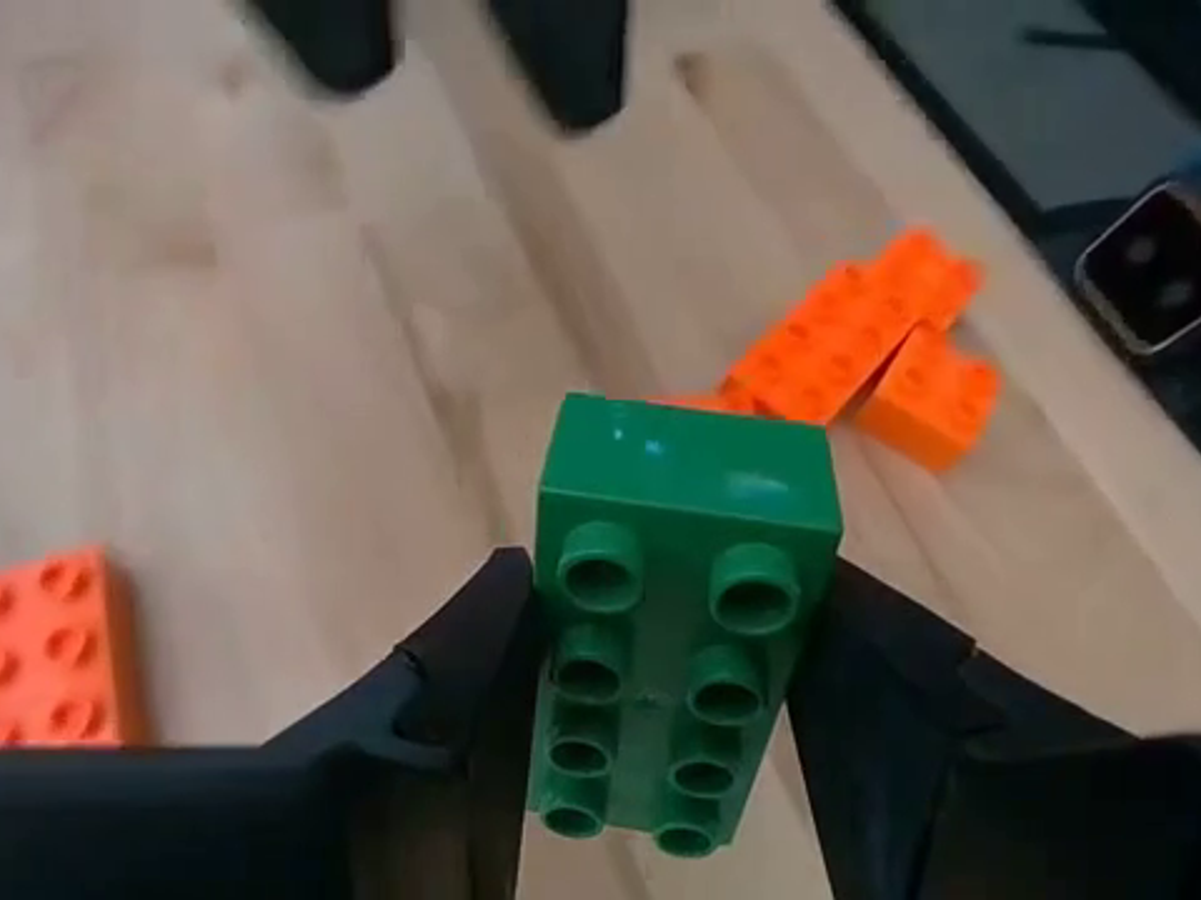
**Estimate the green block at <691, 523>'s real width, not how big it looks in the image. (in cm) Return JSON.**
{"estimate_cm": 2.8}

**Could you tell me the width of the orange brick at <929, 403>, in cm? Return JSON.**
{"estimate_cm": 3.3}

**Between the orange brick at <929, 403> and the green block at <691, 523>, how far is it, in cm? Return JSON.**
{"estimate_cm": 18.2}

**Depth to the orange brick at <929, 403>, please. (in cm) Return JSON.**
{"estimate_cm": 23.8}

